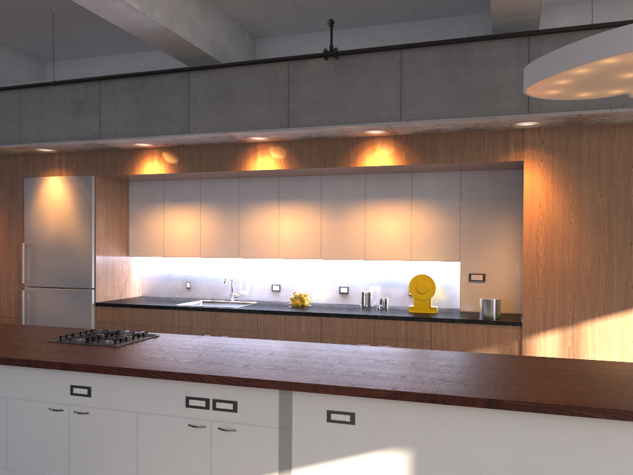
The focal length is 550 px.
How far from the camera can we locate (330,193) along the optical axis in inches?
229

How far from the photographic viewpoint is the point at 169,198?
6.38 m

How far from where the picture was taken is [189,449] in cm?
330

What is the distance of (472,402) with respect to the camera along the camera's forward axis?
106 inches

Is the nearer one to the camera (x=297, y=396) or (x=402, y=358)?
(x=297, y=396)

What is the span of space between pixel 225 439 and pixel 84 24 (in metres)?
4.67

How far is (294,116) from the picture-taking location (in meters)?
4.81

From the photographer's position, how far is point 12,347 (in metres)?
3.87

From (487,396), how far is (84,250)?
489cm

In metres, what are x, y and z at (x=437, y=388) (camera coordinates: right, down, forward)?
(0.51, 0.72, 2.85)

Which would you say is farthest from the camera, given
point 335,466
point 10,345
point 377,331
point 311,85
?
point 377,331

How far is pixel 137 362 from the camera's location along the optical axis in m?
3.44

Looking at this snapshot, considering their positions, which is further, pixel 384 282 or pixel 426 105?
pixel 384 282

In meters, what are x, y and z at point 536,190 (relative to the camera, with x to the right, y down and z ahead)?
(1.69, -0.51, 4.70)

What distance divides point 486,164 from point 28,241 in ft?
16.7

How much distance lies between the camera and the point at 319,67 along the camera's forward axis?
4.74m

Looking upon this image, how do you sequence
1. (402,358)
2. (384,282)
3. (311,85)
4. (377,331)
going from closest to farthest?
(402,358) → (311,85) → (377,331) → (384,282)

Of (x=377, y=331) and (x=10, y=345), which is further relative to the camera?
(x=377, y=331)

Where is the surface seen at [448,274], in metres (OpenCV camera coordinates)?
(1.13, 0.26, 5.70)

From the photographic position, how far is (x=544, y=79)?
312cm

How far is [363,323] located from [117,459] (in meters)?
2.44

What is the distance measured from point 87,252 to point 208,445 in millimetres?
3573

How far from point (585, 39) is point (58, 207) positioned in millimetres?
5508
